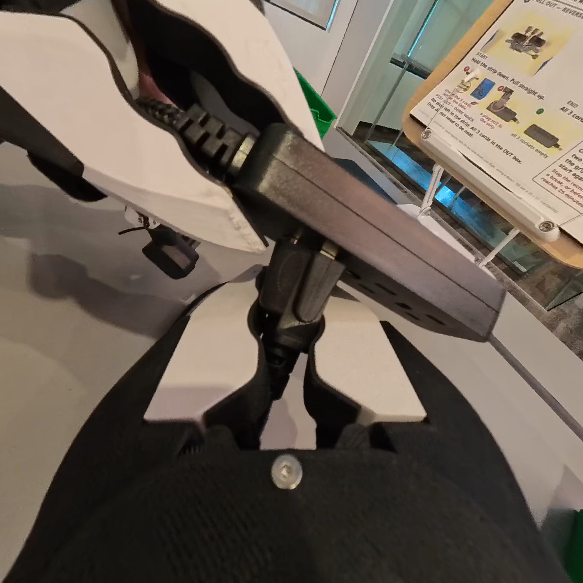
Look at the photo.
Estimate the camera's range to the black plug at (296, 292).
Depth: 0.090 m.
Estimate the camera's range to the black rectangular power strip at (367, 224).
Depth: 0.085 m.
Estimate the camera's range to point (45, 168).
Depth: 0.087 m.
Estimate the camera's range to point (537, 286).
Depth: 2.454 m.
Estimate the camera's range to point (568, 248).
Depth: 0.296 m.
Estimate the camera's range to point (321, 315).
Depth: 0.093 m.
